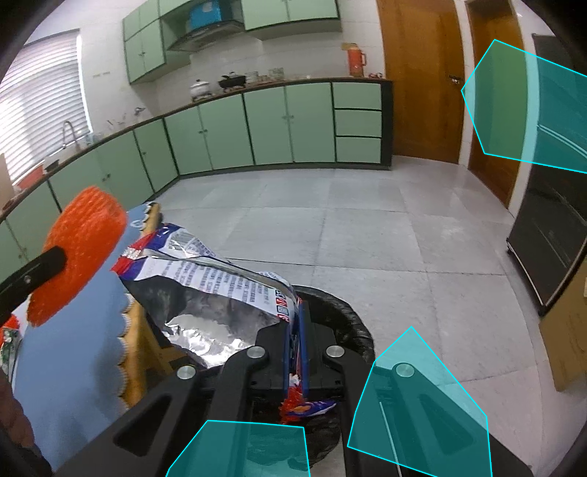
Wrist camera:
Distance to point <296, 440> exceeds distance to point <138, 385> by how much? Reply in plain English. Point <296, 440> is farther from the camera than point <138, 385> by 96 millimeters.
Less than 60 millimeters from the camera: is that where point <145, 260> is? Nope
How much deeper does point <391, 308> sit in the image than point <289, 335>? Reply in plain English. The distance from the camera to point <391, 308> minus the distance to point <289, 335> comes out to 665 millimeters.
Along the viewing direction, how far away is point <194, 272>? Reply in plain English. From the viewpoint of this photo, point <194, 272> is 110 millimeters away.
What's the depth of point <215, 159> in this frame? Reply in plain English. The z-distance from the camera to point <215, 159> is 2004 millimeters.
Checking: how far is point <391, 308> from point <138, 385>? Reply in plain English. Point <391, 308> and point <138, 385> sit about 796 millimeters from each other.
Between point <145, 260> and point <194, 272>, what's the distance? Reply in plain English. Between point <145, 260> and point <194, 272>, the distance is 33 millimeters.
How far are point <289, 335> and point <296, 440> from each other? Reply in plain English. Measured in 3D, the distance from point <289, 335> to point <296, 440> is 288 millimeters.
